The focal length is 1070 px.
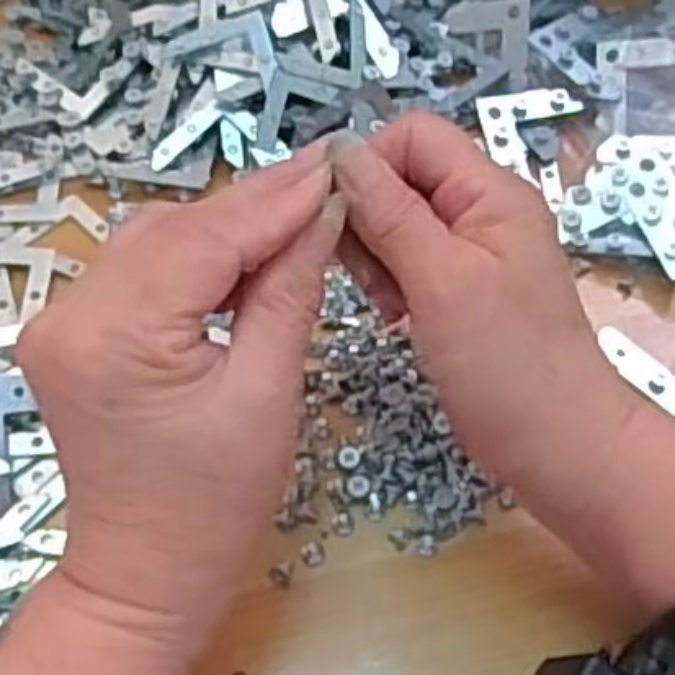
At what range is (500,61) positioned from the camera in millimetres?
455

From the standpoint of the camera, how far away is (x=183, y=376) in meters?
0.256

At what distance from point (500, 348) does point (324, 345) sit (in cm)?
11.9

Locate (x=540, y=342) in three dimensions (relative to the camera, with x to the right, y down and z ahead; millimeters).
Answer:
(53, 1, 276)

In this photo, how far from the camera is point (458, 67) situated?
457mm

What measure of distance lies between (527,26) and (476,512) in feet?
0.706

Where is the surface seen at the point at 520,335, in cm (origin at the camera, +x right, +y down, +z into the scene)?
(4.8, -0.1, 27.6)

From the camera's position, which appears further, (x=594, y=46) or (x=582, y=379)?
(x=594, y=46)

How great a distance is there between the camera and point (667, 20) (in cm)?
44.1

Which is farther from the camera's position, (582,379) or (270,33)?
(270,33)

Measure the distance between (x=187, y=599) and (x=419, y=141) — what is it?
0.134 metres

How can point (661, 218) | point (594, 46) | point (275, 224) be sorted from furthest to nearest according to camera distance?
point (594, 46), point (661, 218), point (275, 224)

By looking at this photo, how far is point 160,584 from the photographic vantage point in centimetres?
26.2

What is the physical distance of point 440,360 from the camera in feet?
0.924

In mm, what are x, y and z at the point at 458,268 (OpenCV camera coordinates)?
(32, -18, 278)

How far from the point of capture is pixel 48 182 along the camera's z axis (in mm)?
425

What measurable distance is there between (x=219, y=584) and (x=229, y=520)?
1.7cm

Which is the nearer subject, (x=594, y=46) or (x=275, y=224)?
(x=275, y=224)

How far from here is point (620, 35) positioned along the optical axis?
448 millimetres

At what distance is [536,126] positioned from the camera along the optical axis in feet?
1.440

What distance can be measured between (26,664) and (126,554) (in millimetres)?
31

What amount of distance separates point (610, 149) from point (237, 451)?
22.9 cm

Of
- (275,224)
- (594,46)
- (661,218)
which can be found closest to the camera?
(275,224)
